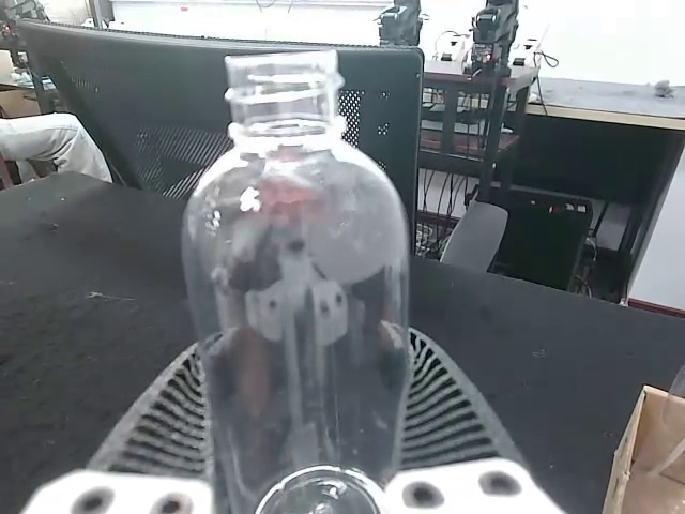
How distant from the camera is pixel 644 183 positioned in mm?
1319

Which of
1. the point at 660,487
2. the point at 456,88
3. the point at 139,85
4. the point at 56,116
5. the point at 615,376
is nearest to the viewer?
the point at 660,487

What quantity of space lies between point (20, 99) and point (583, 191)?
220.0 cm

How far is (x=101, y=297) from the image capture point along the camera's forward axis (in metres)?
0.45

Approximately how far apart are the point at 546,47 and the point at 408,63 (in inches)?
46.08

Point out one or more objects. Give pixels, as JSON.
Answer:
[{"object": "mesh chair", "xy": [162, 119]}]

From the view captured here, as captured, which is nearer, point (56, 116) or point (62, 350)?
point (62, 350)

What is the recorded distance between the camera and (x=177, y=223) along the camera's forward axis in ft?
1.89

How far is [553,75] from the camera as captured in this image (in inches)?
55.22

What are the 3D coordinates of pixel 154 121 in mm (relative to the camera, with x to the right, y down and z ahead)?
(-223, -160, 601)

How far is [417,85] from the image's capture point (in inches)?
17.02

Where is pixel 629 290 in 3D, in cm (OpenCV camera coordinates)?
(85.1, 11.4, 141.5)

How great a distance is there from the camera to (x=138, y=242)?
53.6 cm

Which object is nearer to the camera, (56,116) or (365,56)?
(365,56)

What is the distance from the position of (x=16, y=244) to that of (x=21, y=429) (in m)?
0.28

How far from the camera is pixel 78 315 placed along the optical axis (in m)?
0.42

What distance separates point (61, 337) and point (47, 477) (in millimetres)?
137

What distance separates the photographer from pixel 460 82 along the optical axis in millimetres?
1076
